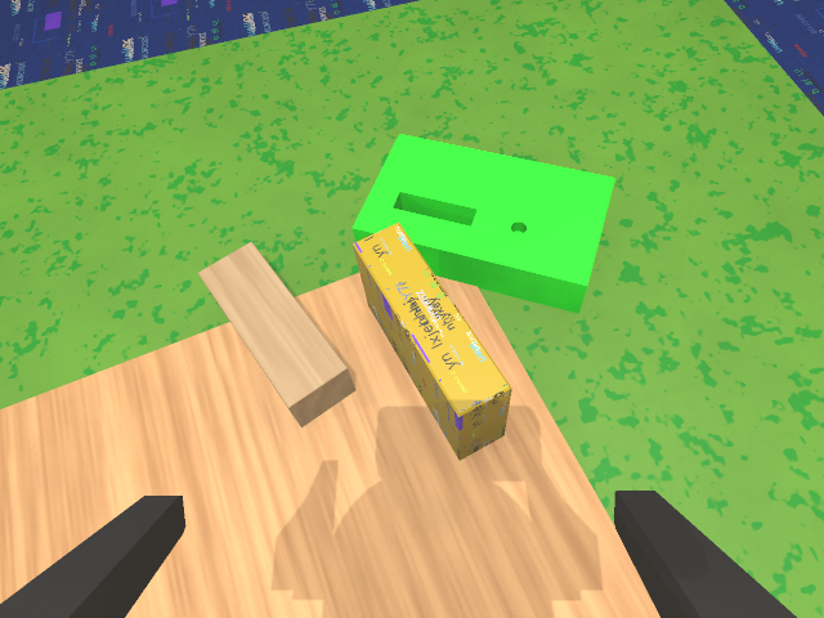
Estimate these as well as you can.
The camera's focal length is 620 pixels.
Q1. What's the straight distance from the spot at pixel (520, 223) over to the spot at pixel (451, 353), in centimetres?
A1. 9

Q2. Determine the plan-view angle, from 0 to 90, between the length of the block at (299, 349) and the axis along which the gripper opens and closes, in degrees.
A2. 54

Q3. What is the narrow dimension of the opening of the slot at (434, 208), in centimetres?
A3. 1

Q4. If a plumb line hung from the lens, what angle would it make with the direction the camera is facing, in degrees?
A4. 31

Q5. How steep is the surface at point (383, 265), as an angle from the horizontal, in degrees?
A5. 0

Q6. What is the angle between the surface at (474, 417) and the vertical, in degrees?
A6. 0

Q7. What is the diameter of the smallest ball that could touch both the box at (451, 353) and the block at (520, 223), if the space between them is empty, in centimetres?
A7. 1

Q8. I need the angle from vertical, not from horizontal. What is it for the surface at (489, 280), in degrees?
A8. 0

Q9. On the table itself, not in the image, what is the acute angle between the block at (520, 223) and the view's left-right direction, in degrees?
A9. 20

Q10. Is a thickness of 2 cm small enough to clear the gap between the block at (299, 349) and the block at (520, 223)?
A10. Yep.

